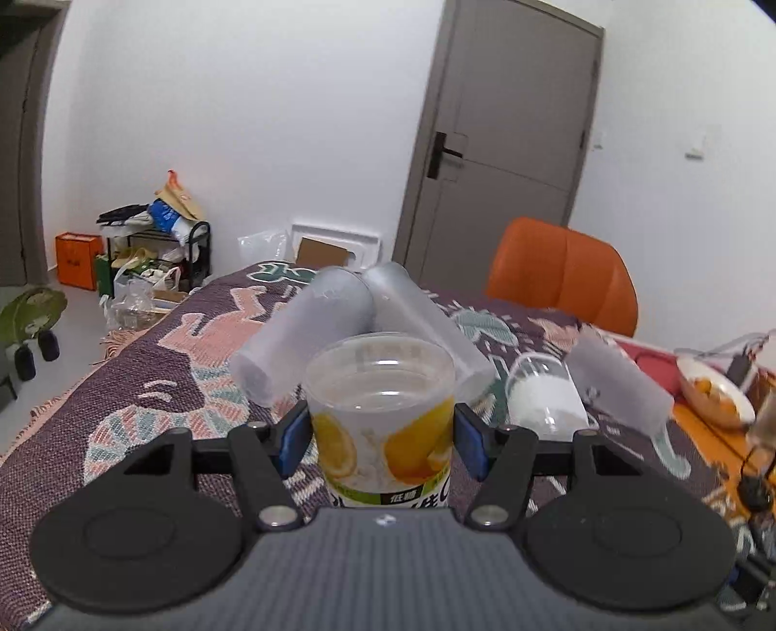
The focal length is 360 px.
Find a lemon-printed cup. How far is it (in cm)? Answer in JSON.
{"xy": [389, 454], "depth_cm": 11.4}
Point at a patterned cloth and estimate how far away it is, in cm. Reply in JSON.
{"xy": [170, 377], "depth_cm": 27.8}
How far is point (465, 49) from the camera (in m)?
1.30
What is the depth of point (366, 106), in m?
1.46
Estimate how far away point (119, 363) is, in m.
0.27
